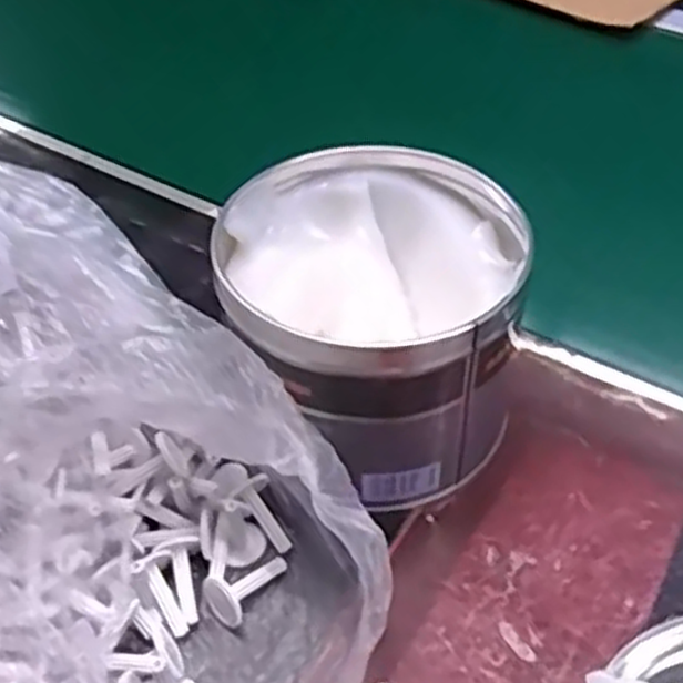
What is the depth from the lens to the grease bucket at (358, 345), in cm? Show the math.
Edge pixels: (374, 144), (374, 514)
True size parallel to the image plane ≈ 16.3 cm
Size in the image = 514 - 144 = 370 px
Focal length ≈ 880 px
Distance = focal length * true size / size in the image = 880 * 16.3 / 370 = 38.8 cm
